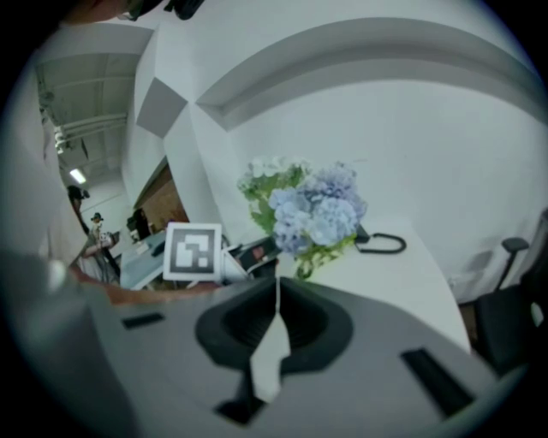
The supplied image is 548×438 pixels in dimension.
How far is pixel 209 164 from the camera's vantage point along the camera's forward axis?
20.38 inches

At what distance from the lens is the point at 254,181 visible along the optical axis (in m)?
0.218

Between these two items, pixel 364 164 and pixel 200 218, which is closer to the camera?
pixel 364 164

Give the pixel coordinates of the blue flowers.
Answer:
(318,210)

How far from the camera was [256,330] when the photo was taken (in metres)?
0.075

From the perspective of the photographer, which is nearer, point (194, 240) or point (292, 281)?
point (292, 281)

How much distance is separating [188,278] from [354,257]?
17.07 inches

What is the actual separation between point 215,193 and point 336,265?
0.559m

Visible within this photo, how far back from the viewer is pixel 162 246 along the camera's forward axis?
777 mm

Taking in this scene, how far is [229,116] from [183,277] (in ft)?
2.408

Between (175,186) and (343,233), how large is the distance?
61.20 inches

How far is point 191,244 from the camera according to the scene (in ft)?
0.418

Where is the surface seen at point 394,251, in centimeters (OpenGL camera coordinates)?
(37.9, -11.8, -32.3)

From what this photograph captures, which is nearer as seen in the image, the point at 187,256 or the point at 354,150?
the point at 187,256

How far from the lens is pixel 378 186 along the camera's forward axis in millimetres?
403

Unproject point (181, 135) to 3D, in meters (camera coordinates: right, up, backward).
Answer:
(-0.467, 0.394, -0.490)

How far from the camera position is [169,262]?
11.2cm

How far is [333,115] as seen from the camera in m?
0.374
